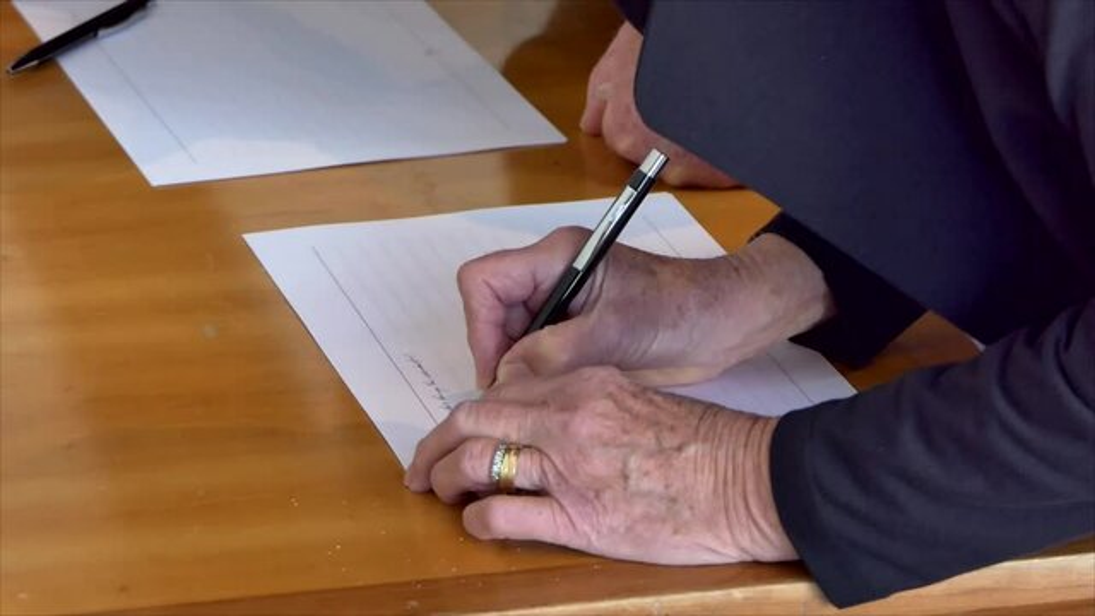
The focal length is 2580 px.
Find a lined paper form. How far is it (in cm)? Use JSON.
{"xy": [425, 317], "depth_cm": 117.1}
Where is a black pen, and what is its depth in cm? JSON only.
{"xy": [599, 242], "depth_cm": 112.7}
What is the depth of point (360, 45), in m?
1.423
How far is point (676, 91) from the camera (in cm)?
102.1
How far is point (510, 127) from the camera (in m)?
1.343
